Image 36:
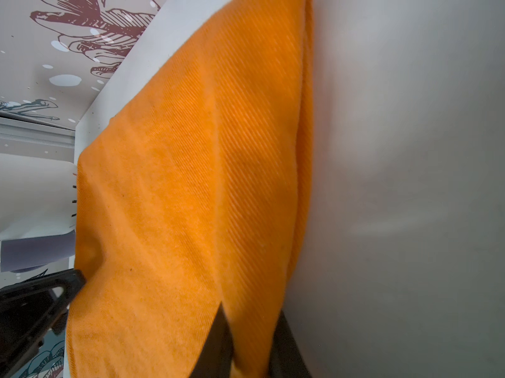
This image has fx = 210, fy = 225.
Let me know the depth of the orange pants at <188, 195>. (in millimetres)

111

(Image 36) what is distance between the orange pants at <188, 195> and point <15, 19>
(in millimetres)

314

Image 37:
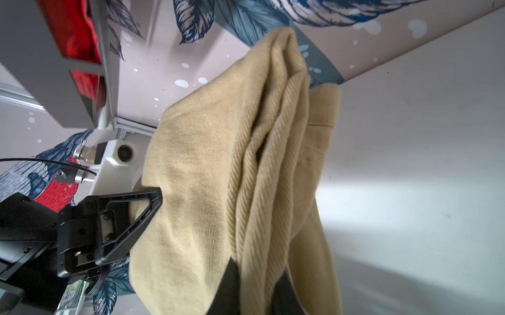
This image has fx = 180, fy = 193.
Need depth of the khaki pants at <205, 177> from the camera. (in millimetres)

146

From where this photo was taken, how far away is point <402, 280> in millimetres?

212

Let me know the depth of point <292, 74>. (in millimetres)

88

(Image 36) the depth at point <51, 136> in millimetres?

494

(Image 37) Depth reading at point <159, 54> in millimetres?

358

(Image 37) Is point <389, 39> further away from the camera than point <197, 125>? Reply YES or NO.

YES.

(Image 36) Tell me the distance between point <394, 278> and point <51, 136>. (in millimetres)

696

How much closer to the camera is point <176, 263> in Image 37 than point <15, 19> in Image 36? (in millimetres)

78

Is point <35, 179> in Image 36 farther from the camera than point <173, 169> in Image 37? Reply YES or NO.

YES.

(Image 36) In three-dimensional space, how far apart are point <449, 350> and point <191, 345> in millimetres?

105

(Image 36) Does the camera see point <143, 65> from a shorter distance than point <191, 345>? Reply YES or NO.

NO.

